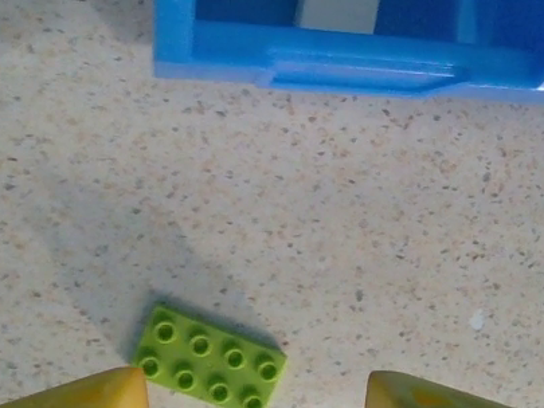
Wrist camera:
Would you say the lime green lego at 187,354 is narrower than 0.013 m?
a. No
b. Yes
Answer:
a
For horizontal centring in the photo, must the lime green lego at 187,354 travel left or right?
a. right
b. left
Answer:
a
